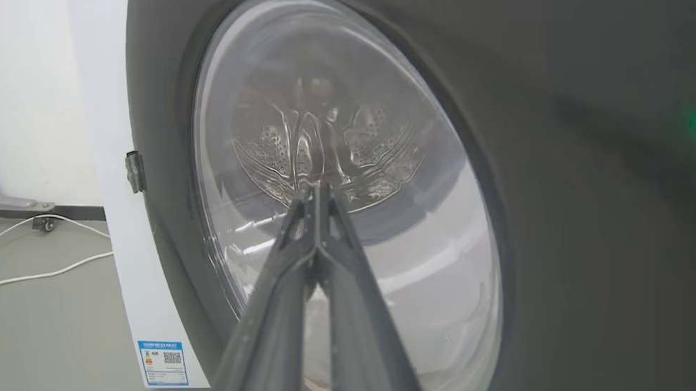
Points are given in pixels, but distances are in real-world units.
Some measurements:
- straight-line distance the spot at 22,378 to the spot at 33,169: 63 cm
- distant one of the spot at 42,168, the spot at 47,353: The spot at 42,168
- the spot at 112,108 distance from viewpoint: 37 cm
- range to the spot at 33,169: 93 cm
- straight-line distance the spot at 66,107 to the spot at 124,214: 70 cm
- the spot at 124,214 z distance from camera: 43 cm
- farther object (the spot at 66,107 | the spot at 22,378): The spot at 66,107
